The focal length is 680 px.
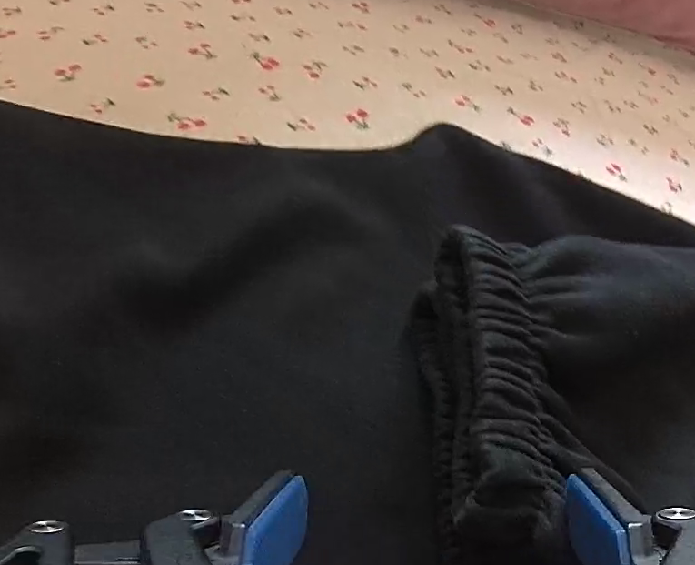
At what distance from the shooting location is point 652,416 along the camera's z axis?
0.216m

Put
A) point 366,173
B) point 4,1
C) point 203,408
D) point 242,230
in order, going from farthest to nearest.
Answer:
1. point 4,1
2. point 366,173
3. point 242,230
4. point 203,408

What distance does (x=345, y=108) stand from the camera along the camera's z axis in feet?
1.145

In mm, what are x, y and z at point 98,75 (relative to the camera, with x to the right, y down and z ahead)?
(-128, -104, 319)

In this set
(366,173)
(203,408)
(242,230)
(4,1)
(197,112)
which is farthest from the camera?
(4,1)

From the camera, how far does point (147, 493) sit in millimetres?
168

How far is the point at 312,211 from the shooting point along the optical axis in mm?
255

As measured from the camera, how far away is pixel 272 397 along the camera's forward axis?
0.200 m

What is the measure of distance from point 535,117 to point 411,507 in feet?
0.936

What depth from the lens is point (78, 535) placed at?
0.511 ft

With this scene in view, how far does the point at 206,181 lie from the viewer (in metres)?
0.252

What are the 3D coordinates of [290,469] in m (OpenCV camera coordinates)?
(-0.017, 0.051, 0.184)

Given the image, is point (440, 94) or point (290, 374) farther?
point (440, 94)

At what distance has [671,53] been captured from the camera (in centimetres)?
58.5

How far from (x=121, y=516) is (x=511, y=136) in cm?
29.3

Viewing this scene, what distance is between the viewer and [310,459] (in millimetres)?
188

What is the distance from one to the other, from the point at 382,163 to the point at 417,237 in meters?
0.045

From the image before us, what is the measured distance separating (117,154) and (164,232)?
0.148ft

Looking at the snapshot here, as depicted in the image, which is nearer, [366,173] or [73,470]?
[73,470]

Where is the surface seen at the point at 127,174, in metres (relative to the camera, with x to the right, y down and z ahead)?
(-0.082, -0.040, 0.241)

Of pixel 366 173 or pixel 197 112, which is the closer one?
pixel 366 173

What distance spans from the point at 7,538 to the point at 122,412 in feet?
0.159

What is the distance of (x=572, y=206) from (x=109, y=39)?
260mm
